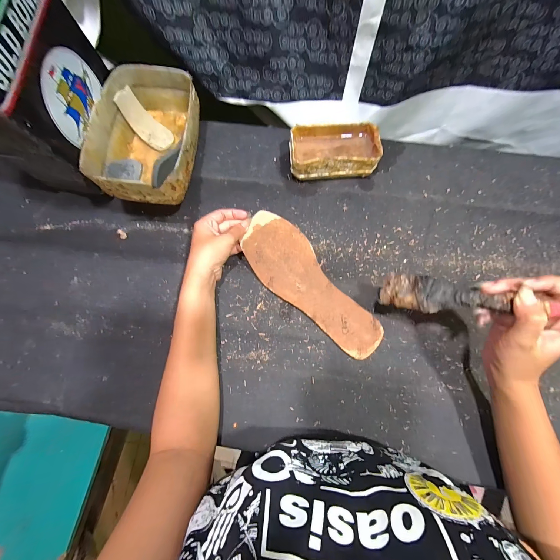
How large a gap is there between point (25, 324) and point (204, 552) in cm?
37.4

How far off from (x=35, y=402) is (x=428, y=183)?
614 millimetres

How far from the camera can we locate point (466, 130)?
1.903 ft

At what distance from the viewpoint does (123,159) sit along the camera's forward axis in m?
0.394

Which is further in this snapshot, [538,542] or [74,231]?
[74,231]

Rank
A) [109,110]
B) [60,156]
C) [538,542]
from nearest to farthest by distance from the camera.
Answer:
[538,542] < [60,156] < [109,110]

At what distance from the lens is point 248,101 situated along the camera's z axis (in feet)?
1.572

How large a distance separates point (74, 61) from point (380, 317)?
19.48 inches

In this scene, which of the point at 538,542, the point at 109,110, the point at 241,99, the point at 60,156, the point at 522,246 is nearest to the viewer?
the point at 538,542

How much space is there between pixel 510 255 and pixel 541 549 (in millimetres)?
350

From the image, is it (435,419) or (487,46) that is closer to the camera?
(435,419)

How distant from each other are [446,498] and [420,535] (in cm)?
4.0

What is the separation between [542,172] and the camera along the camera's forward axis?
1.342 ft

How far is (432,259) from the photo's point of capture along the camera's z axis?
40.5 centimetres

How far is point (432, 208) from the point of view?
0.399 metres

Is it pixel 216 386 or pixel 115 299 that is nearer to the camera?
pixel 216 386

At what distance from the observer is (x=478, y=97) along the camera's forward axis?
507 mm

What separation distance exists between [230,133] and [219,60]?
140mm

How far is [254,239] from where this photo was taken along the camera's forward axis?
0.376 m

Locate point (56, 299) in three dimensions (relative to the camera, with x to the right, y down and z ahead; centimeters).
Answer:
(-30.9, 2.7, 36.5)

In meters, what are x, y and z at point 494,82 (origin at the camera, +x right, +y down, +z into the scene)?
(0.388, -0.357, 0.477)

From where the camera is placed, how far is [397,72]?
0.425m

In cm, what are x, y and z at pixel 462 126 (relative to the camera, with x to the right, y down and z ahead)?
(39.5, -33.1, 57.1)
